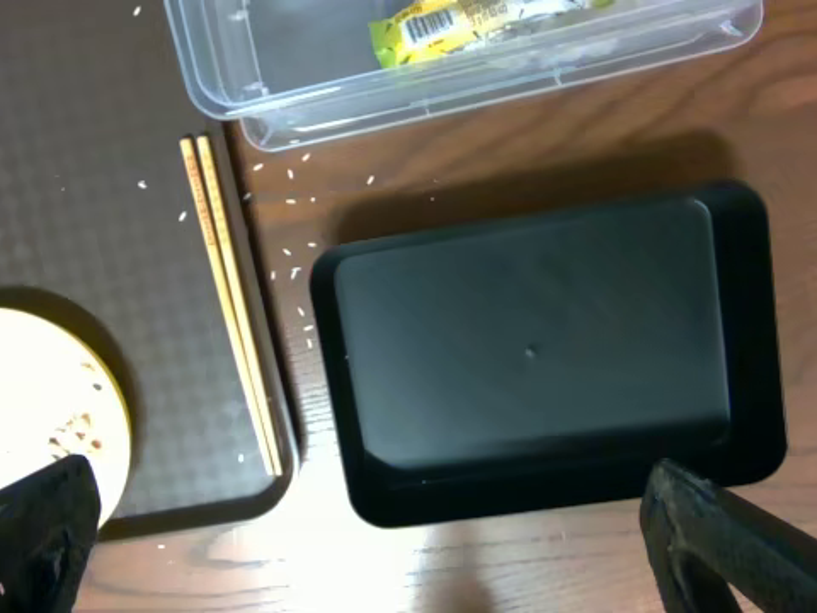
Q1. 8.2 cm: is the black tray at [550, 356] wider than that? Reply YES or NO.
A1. YES

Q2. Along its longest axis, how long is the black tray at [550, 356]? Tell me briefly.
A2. Around 27.6 cm long.

